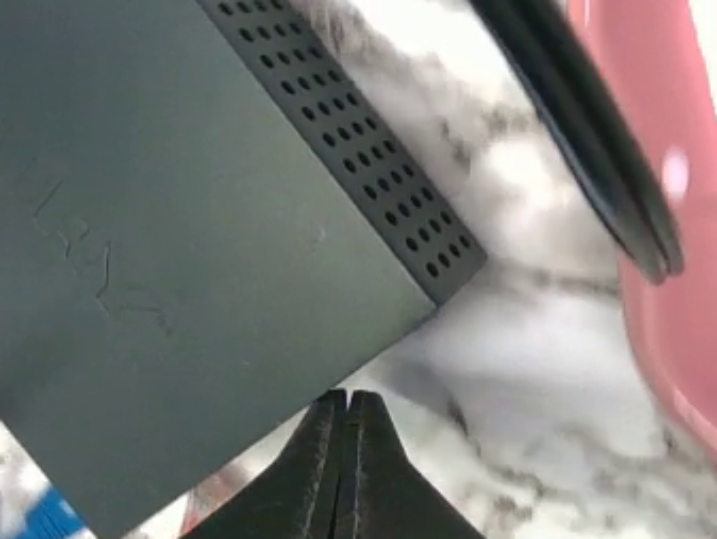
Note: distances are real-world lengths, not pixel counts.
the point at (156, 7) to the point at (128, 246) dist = 3.8 cm.
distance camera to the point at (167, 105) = 12.9 cm.
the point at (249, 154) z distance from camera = 12.6 cm.
